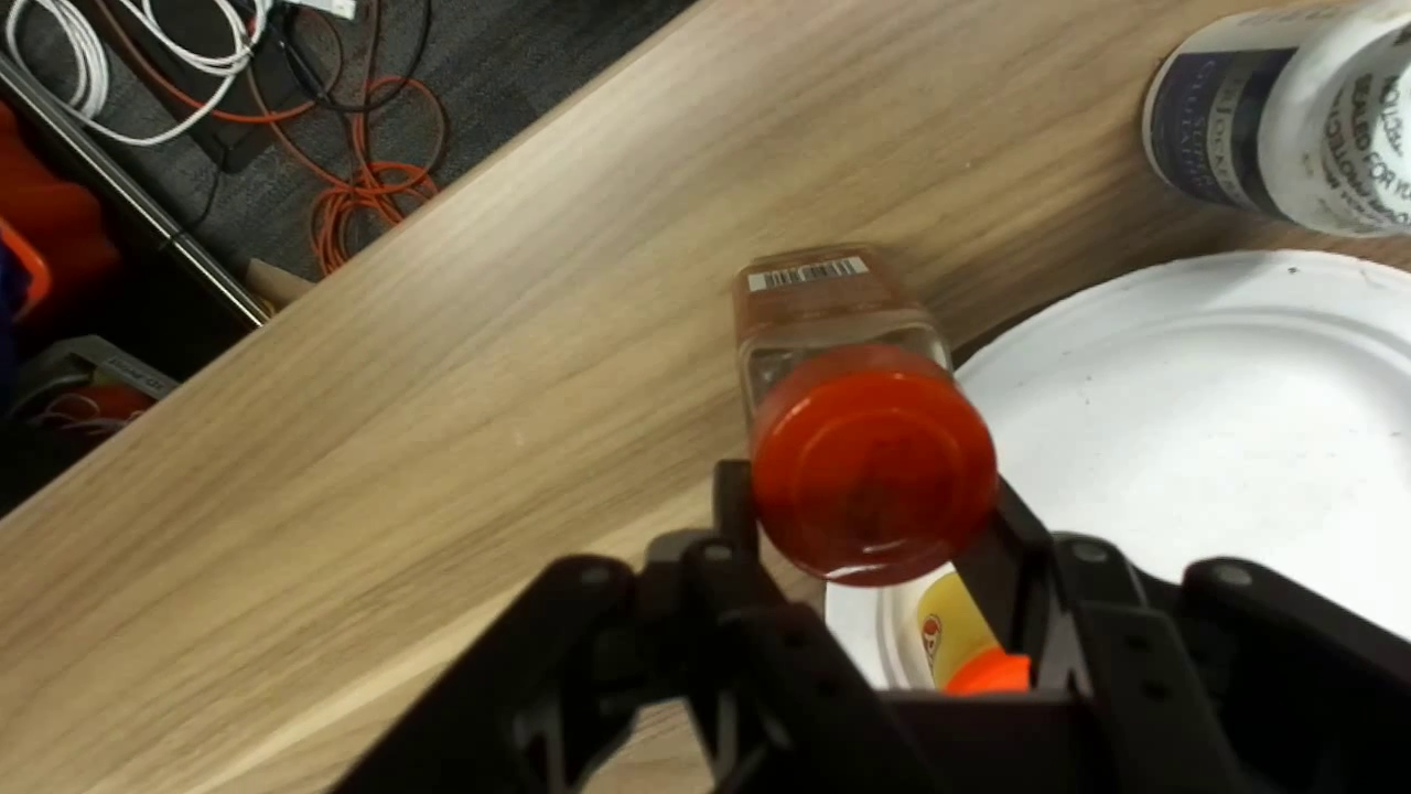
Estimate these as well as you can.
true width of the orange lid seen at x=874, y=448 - 4 cm
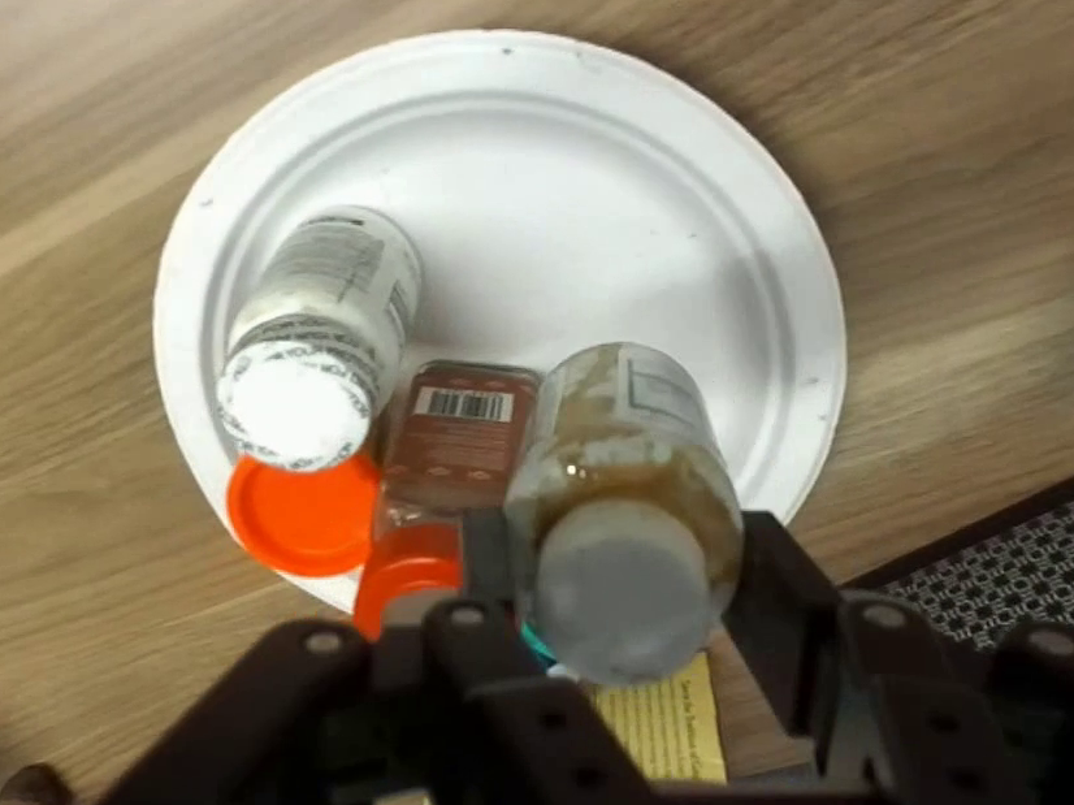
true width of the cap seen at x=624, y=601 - 3 cm
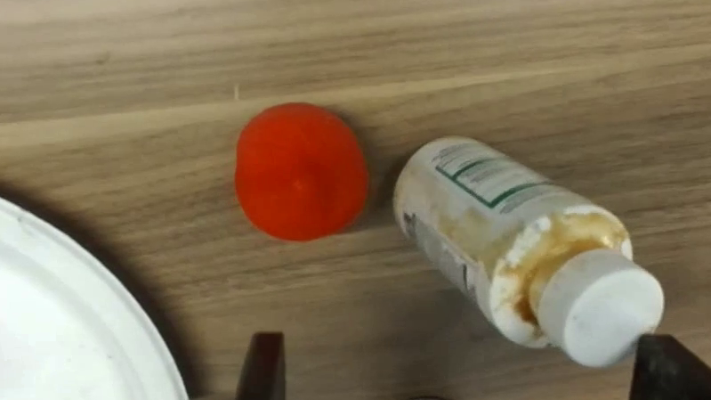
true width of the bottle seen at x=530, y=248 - 4 cm
